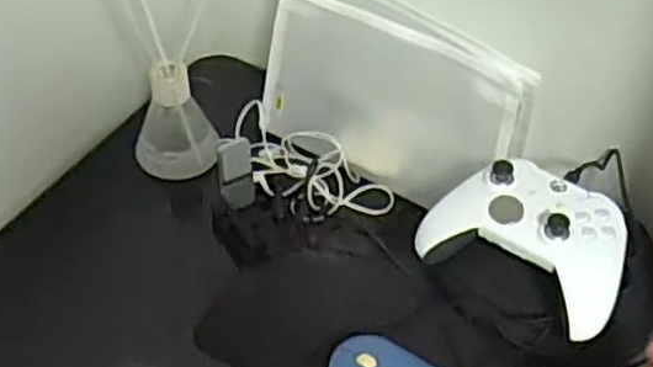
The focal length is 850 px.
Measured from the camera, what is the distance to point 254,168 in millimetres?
754

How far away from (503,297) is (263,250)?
0.209m

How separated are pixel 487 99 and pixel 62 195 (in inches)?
15.87

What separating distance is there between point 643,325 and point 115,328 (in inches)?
19.52

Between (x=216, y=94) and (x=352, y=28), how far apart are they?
0.232 m

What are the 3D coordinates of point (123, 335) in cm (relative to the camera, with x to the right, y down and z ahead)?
(-19.9, 15.0, 85.2)

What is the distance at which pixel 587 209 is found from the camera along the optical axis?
61.8 centimetres

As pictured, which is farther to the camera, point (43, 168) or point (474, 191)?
point (43, 168)

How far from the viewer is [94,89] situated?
0.785 metres

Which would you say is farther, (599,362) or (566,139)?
(566,139)

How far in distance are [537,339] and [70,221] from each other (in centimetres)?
44.5

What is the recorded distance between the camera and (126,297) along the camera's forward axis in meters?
0.854

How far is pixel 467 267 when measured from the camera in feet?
2.224

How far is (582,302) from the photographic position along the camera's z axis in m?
0.588

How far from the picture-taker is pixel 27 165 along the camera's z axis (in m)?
0.770

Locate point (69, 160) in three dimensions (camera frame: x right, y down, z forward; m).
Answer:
(-0.235, -0.021, 0.796)

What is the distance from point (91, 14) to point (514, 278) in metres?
0.425

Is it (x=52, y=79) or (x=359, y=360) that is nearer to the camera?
(x=359, y=360)

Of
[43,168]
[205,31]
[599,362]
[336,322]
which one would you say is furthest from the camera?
[205,31]

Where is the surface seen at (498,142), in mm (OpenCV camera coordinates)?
(144, -34, 704)

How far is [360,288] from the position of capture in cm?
72.0

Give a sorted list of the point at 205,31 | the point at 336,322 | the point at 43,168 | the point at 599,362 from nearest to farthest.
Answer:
the point at 599,362 < the point at 336,322 < the point at 43,168 < the point at 205,31

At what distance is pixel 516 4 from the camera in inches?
30.00
